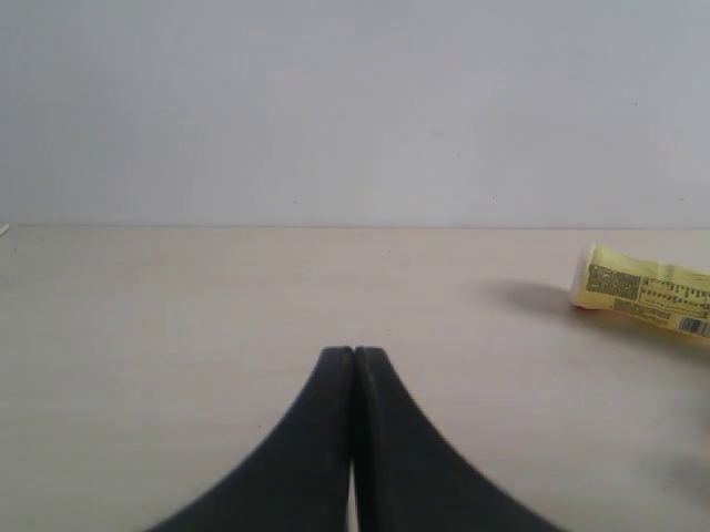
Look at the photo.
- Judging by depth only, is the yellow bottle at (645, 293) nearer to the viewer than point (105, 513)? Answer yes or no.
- no
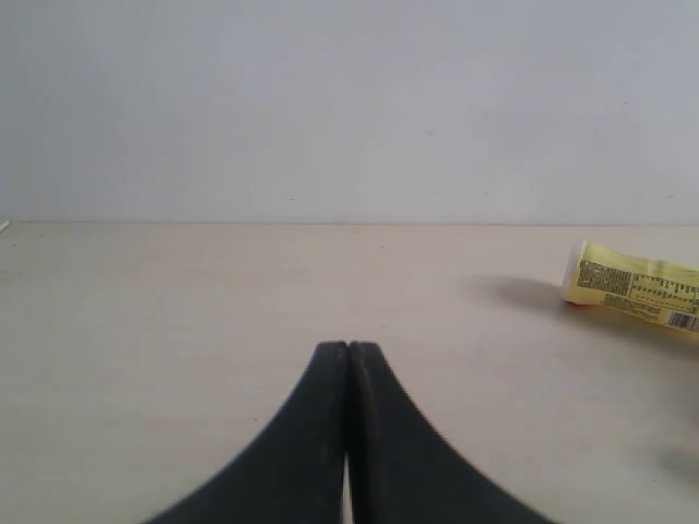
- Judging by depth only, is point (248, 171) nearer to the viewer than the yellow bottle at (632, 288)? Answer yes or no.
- no
